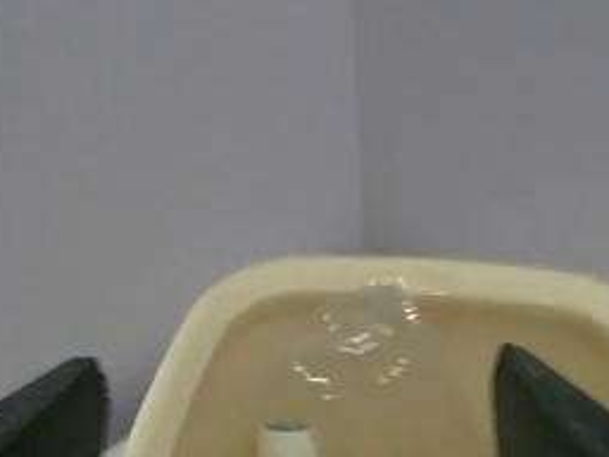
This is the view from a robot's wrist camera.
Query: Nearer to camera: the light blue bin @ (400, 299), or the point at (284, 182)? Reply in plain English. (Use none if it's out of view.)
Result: none
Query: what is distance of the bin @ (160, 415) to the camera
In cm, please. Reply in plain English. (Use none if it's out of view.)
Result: Seen from the camera, the bin @ (160, 415) lies at a depth of 36.4 centimetres.
